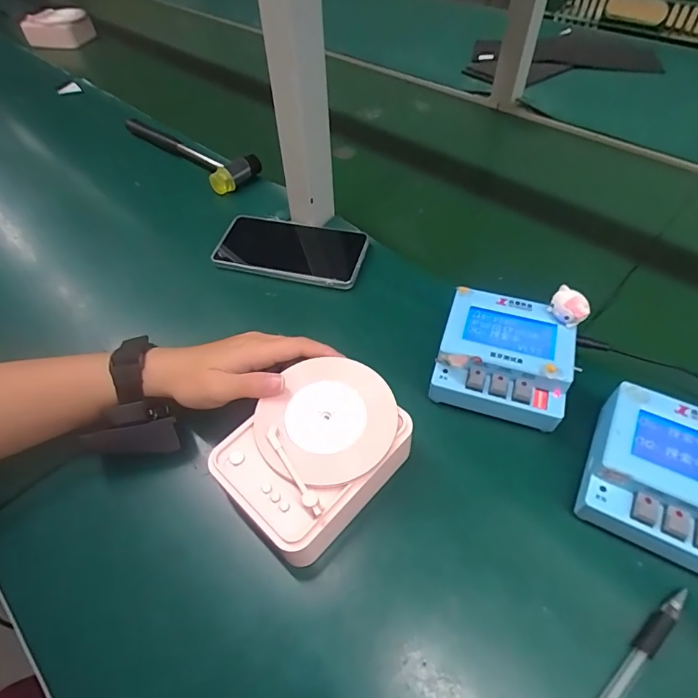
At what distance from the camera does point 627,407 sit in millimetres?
313

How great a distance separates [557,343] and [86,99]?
0.929m

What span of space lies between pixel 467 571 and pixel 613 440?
228 millimetres

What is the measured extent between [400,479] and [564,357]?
0.732ft

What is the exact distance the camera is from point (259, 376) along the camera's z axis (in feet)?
1.073

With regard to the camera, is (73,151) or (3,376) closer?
(3,376)

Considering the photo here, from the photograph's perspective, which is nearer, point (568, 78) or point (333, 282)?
point (333, 282)

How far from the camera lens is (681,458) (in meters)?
0.291

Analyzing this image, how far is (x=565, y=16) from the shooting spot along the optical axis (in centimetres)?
105.5

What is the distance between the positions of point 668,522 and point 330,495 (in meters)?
0.212

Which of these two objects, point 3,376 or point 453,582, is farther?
point 453,582

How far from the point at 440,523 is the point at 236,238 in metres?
0.416

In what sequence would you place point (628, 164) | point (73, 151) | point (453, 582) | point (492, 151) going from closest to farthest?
point (453, 582)
point (628, 164)
point (492, 151)
point (73, 151)

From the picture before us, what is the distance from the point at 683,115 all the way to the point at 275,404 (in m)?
0.905

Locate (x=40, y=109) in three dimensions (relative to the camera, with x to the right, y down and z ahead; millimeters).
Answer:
(-674, -522, 963)

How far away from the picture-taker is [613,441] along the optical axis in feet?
0.978

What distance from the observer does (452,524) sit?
1.516ft

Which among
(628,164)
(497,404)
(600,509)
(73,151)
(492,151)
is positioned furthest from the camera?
(73,151)

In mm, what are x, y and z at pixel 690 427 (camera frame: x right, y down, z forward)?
(234, 54, 303)

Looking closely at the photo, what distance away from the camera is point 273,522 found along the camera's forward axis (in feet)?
0.920

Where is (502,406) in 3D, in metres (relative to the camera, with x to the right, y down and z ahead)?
(0.120, 0.045, 0.344)

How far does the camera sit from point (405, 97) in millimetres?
724

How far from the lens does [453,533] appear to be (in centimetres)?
46.2
